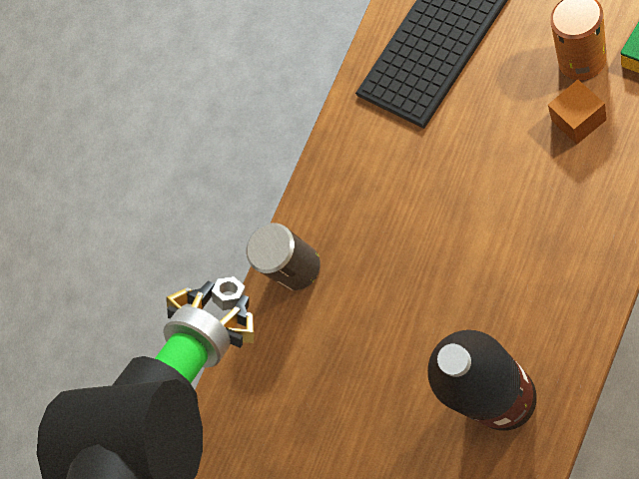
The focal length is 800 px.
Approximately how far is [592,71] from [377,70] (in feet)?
1.05

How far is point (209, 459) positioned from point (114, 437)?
1.661ft

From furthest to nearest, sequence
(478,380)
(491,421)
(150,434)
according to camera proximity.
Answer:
(491,421) → (478,380) → (150,434)

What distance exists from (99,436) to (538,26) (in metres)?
0.87

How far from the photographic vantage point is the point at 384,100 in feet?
4.04

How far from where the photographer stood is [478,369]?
0.80 meters

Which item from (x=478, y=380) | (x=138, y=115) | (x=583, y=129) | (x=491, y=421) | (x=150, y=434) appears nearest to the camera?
(x=150, y=434)

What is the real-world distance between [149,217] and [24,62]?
76.6 cm

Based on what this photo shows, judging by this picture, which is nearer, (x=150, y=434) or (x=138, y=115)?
(x=150, y=434)

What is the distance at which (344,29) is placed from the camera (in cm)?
210.6

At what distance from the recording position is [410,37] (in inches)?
48.99

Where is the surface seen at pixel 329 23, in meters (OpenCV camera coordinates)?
(0.028, -0.576, 2.129)

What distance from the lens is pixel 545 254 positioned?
108.6cm

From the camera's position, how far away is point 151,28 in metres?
2.36

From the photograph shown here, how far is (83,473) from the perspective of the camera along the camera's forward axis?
0.68m

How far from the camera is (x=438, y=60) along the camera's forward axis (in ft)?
3.98

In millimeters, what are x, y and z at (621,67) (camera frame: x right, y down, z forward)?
(425, -243, 1125)

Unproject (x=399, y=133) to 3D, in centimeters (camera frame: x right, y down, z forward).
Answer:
(12.3, -16.3, 122.1)

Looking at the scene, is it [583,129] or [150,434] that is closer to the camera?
[150,434]

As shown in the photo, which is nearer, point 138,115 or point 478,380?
point 478,380

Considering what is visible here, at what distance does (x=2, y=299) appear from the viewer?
225.7 centimetres

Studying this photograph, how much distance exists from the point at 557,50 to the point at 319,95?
3.405 feet

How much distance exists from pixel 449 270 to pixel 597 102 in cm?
30.1
